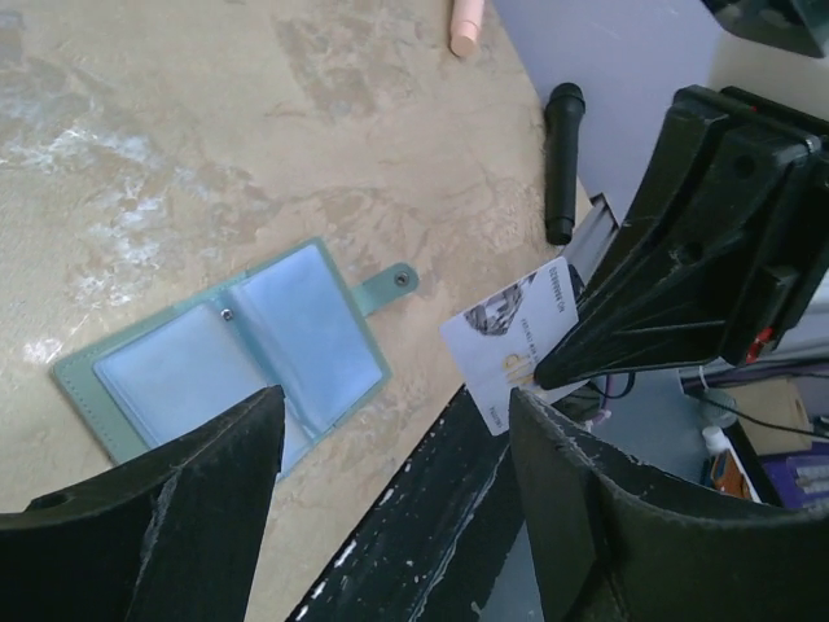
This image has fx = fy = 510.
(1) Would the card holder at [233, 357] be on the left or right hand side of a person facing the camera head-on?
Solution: right
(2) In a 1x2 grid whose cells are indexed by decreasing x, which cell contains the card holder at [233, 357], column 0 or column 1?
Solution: column 1
